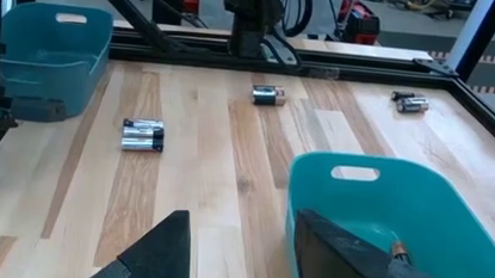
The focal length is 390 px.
[request] How far should the hand move laterally to line up with the teal tray near (406, 207)?
[reply] Taken left-right from the claw, the teal tray near (406, 207) is located 7.3 inches right.
[request] Give me the range from the camera to the teal tray near (406, 207).
[reply] The teal tray near (406, 207) has a depth from the camera of 14.7 inches.
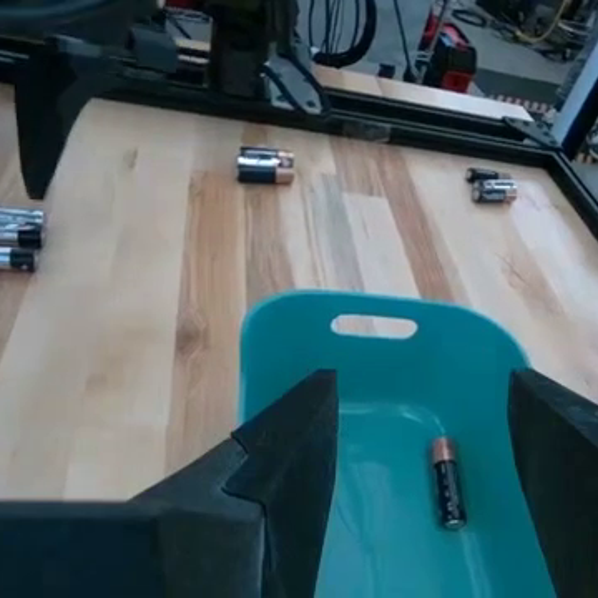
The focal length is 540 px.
[request] How far should the hand move laterally to line up with the teal tray near (422, 384)?
[reply] Taken left-right from the claw, the teal tray near (422, 384) is located 0.8 inches right.
[request] Give me the range from the camera to the teal tray near (422, 384).
[reply] The teal tray near (422, 384) has a depth from the camera of 12.5 inches.
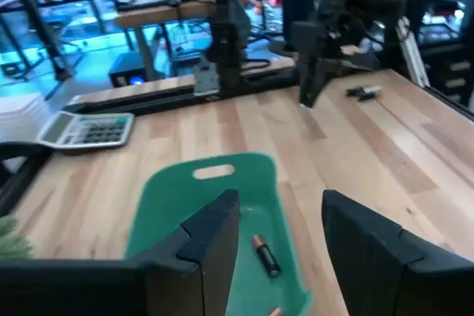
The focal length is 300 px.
[request] Give me the range from the camera to the silver-and-black AA battery near (265, 255).
[reply] The silver-and-black AA battery near (265, 255) has a depth from the camera of 12.3 inches.
